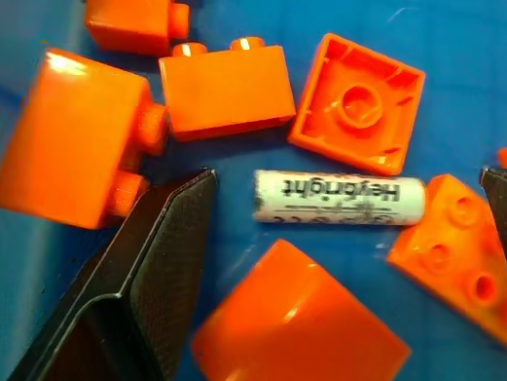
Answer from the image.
How far is the battery from where the picture was taken (cm)? Answer: 10
Test: the battery width greater than 2.5 cm? Answer: nope
What does the battery measure lengthwise (cm)? Answer: 5
